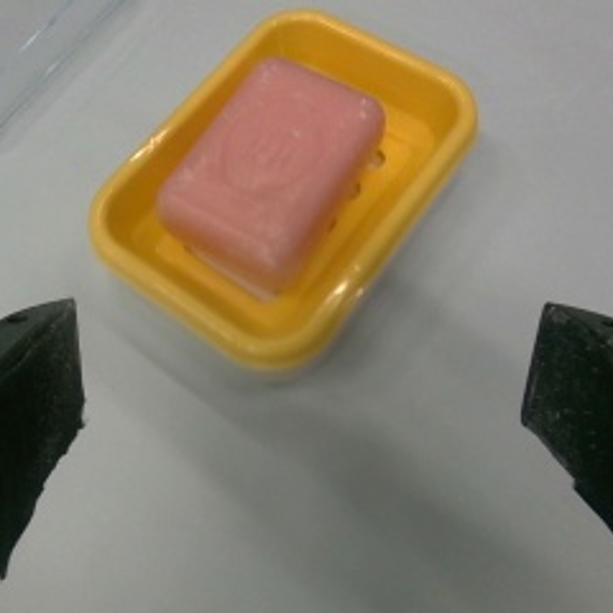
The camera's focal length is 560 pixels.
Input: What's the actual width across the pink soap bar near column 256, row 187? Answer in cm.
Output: 5.2 cm
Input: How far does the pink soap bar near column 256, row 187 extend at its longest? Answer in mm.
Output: 76 mm
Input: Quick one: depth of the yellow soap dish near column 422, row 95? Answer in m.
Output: 0.205 m
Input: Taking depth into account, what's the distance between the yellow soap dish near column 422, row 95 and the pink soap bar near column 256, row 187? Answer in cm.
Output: 7.7 cm
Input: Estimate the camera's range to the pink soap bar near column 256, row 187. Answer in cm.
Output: 18.0 cm
